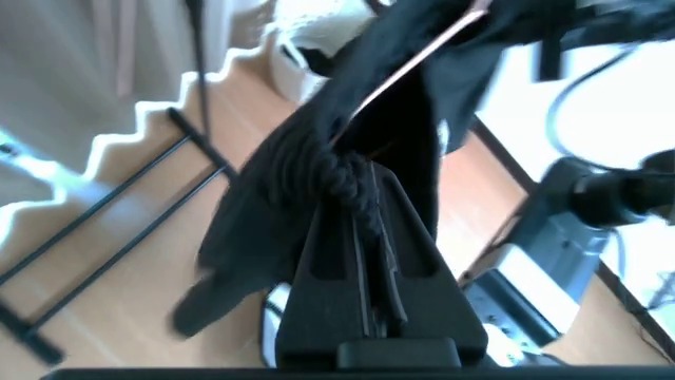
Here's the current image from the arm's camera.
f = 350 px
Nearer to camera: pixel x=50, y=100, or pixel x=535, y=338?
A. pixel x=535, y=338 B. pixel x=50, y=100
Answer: A. pixel x=535, y=338
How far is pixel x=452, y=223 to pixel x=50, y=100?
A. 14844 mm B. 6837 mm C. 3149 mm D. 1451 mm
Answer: D. 1451 mm
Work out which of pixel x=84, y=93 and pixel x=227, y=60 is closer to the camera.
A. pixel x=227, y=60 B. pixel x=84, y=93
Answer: B. pixel x=84, y=93
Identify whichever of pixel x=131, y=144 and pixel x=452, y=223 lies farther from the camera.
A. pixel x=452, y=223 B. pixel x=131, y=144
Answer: A. pixel x=452, y=223
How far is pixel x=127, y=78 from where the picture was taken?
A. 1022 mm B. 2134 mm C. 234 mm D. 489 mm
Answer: A. 1022 mm
